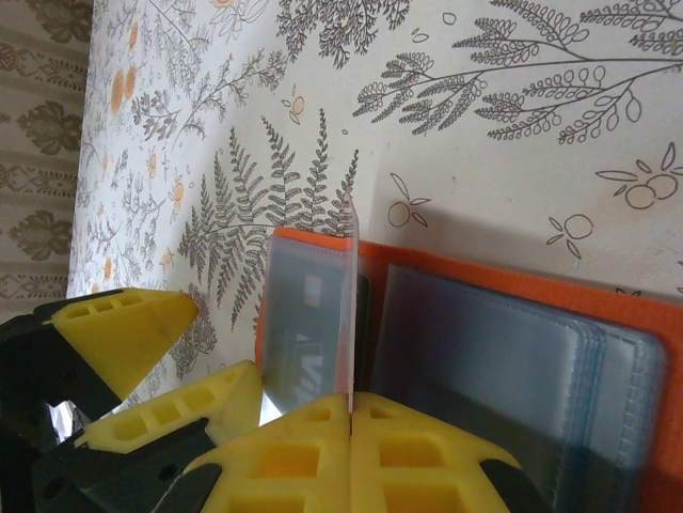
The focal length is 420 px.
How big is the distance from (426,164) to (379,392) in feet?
0.225

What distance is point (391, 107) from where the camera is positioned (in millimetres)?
134

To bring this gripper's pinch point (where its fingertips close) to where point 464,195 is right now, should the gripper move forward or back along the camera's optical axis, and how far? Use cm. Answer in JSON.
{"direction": "forward", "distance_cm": 2.0}

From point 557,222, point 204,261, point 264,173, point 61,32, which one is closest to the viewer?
point 557,222

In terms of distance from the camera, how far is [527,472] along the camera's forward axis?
0.087 m

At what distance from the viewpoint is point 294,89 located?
174 mm

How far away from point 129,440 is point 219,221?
11.5cm

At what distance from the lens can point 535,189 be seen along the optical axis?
10.0 cm

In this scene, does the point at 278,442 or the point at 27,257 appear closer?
the point at 278,442

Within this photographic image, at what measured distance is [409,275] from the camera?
11.5 centimetres

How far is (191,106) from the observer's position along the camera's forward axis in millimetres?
253

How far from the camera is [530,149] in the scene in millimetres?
101

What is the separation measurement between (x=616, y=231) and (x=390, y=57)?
8.8 centimetres

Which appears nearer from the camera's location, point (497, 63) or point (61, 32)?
point (497, 63)

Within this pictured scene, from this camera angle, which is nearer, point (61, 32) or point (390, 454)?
point (390, 454)

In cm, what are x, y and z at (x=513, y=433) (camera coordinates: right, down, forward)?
(3.7, 3.9, 9.0)

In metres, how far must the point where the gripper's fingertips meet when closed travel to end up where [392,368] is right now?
0.028

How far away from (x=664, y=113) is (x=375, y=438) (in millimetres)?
84

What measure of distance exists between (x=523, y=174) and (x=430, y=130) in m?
0.033

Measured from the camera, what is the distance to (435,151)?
0.397 feet

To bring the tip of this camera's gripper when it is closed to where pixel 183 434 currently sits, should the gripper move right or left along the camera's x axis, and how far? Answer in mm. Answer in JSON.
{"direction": "left", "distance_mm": 53}

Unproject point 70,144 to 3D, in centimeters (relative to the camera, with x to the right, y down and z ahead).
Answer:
(-36.7, -14.9, 55.2)

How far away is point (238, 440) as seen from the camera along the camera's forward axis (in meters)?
0.070

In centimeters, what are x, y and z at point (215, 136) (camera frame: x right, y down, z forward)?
(-7.1, -6.6, 22.7)

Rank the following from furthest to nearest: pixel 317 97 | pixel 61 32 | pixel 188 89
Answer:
pixel 61 32 → pixel 188 89 → pixel 317 97

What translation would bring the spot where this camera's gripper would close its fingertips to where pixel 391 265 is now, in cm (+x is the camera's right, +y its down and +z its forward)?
(1.2, -3.3, 2.7)

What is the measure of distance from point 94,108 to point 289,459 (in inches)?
19.71
